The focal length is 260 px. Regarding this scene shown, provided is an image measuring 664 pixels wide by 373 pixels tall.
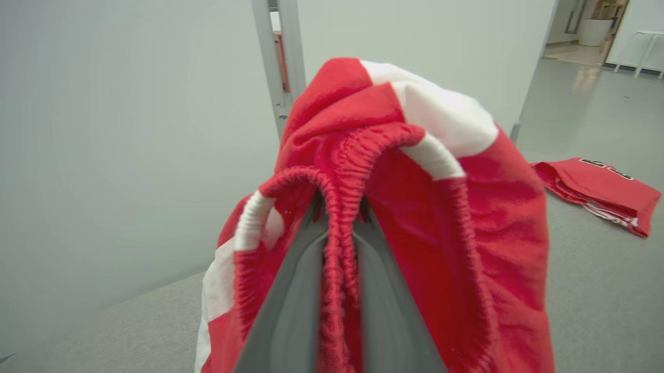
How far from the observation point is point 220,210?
64.3cm

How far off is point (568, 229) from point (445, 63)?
512mm

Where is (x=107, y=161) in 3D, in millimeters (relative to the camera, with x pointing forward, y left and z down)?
(489, 448, -31)

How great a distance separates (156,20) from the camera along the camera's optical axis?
16.62 inches

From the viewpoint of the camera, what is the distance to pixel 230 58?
19.51 inches

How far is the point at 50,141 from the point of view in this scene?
43.4cm

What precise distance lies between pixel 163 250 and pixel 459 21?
38.28 inches

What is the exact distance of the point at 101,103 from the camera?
0.443m

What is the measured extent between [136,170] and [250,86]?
297 millimetres

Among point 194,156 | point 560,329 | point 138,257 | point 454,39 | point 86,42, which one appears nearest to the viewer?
point 560,329

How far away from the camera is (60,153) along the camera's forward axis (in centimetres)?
44.8

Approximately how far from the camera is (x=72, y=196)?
1.603ft

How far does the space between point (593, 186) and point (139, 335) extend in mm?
755

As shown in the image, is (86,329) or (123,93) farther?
(123,93)

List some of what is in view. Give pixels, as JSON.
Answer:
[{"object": "garment", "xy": [467, 218]}]

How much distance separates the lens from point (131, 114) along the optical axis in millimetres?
471

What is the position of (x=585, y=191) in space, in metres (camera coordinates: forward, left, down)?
(0.440, -0.459, 0.025)

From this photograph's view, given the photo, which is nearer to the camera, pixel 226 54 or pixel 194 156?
pixel 226 54
